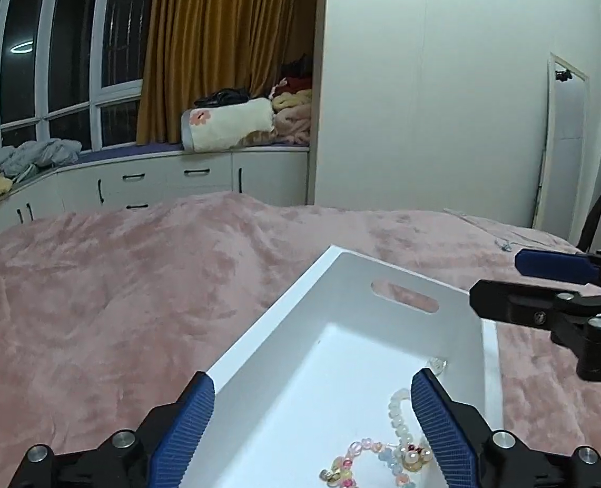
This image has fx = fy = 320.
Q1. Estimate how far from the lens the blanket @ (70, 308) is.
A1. About 38.4 centimetres

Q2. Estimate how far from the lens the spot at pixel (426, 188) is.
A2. About 134.6 centimetres

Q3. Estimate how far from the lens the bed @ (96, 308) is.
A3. About 36.6 centimetres

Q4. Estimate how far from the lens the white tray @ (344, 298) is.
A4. About 36.5 centimetres

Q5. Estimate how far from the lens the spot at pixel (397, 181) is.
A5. About 132.0 centimetres

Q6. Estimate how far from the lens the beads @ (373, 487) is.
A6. About 19.5 centimetres

